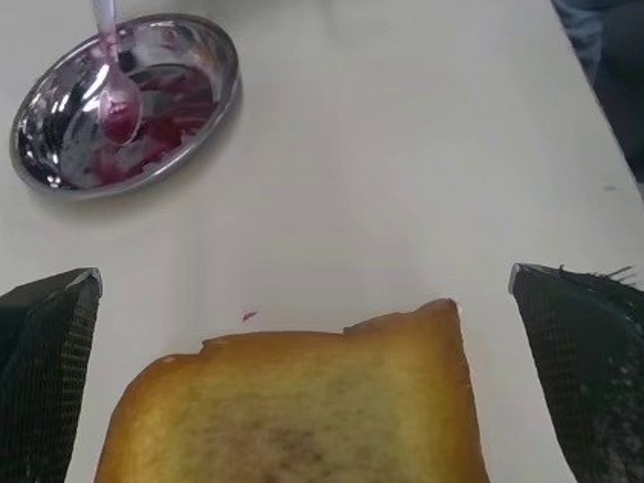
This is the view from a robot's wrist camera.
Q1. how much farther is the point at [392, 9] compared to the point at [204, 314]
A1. 8.0 cm

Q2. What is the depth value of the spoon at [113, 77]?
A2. 35.6 cm

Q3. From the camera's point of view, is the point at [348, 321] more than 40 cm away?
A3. No

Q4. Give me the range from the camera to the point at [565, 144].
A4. 27.0 cm

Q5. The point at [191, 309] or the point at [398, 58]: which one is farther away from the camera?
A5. The point at [398, 58]

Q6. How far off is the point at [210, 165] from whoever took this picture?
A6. 31.0 cm

